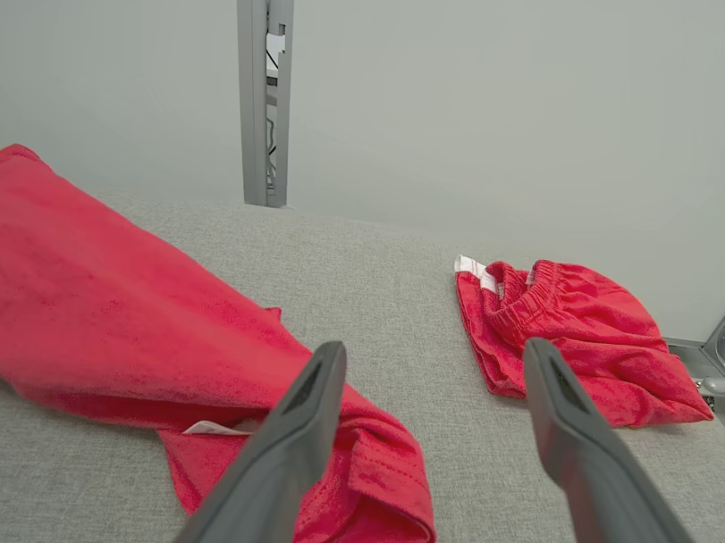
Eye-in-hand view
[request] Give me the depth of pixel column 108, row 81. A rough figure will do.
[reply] Looks like 68 cm.
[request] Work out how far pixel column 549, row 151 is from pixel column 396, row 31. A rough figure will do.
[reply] Roughly 30 cm in a straight line.
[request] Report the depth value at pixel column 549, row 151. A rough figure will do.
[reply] 71 cm.
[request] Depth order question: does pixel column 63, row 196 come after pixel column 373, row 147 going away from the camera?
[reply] No.
